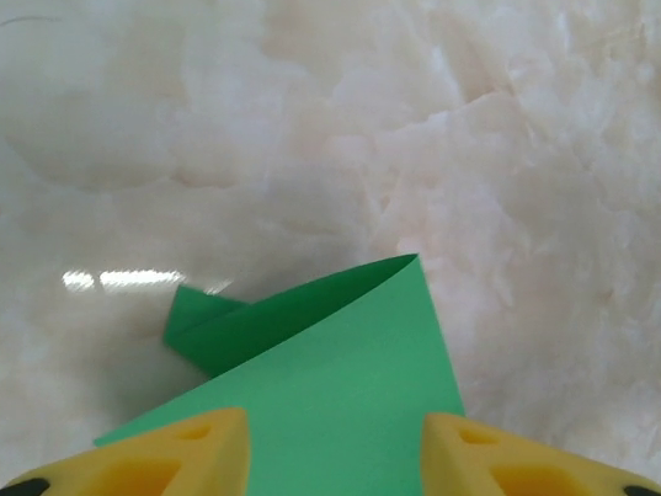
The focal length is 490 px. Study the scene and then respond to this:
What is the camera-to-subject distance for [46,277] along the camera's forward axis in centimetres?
12.3

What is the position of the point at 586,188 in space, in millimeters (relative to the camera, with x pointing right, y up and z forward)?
(131, 30, 246)

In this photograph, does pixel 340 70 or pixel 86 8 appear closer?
pixel 86 8

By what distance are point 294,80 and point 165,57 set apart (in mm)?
41

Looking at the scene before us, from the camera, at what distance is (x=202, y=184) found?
0.143 m

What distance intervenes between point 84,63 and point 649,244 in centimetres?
30.0

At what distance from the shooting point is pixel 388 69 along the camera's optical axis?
0.582 ft

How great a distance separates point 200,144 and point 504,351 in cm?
15.8

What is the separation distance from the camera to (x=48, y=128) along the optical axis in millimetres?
123

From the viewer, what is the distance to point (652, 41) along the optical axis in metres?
0.276

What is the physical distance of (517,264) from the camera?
22.0 centimetres

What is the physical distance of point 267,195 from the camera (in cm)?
15.5

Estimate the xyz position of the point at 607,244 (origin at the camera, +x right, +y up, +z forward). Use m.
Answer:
(0.149, 0.002, 0.258)

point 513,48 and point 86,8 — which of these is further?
point 513,48

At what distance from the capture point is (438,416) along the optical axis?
8.6 centimetres

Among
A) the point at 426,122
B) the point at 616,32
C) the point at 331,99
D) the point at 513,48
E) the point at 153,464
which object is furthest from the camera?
the point at 616,32

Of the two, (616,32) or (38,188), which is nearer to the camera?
(38,188)

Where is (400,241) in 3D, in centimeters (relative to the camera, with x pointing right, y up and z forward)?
(2.7, 0.2, 18.3)

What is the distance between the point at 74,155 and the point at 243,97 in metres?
0.051

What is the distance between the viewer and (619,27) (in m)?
0.257

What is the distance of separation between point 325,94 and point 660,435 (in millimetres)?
299

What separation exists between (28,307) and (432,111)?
0.151m

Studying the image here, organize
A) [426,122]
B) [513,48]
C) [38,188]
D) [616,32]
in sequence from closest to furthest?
[38,188]
[426,122]
[513,48]
[616,32]
